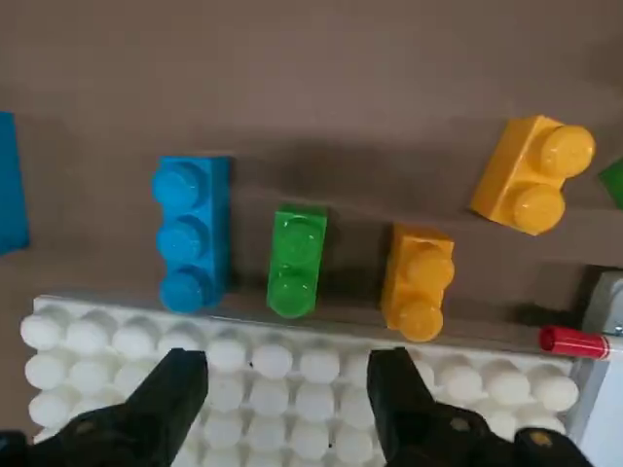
(1) depth from camera for the spot at (120,280)
a) 0.280m b) 0.611m
Solution: a)
(2) The spot at (525,279) is how far from the camera?
a) 0.266m b) 0.186m
Solution: a)
(3) Which one's nearer, the spot at (391,15) or the spot at (537,267)?
a) the spot at (537,267) b) the spot at (391,15)
Solution: b)
(4) What is the distance between the camera and the spot at (518,145)?
a) 0.215m b) 0.341m
Solution: a)
